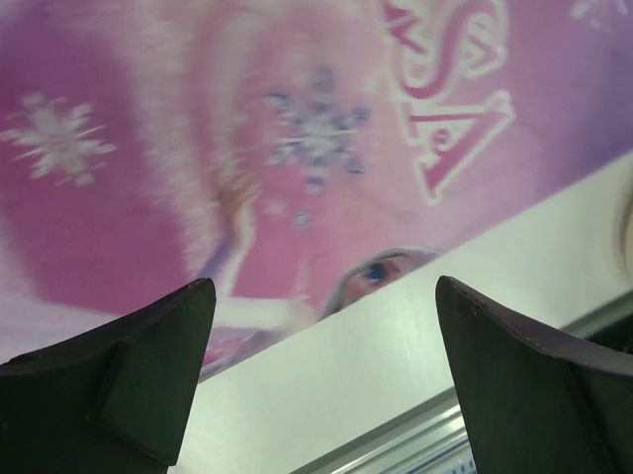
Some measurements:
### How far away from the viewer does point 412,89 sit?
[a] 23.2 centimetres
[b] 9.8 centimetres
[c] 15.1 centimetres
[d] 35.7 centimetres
a

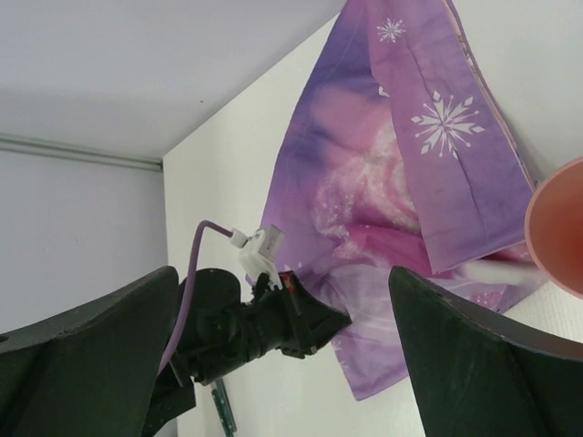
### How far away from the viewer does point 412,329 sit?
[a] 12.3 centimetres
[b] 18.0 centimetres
a

